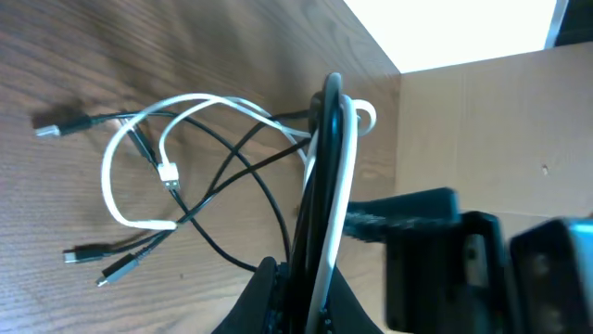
Find the distance between point (502, 136) and the camera.
0.779 meters or so.
What depth does the camera see point (482, 168) at?
Depth: 0.802 meters.
Point (468, 284) vs point (246, 89), which is nearer the lens?
It's point (468, 284).
Which one is more in the foreground, point (221, 263) or point (523, 226)?
It's point (221, 263).
Report the point-to-point distance between point (526, 258) and point (523, 226).
Approximately 0.792 meters.
camera to point (526, 258) distance pls
About 0.112 meters.
Please compute the straight-line distance between point (246, 89) and point (502, 136).
They're about 0.716 meters apart.
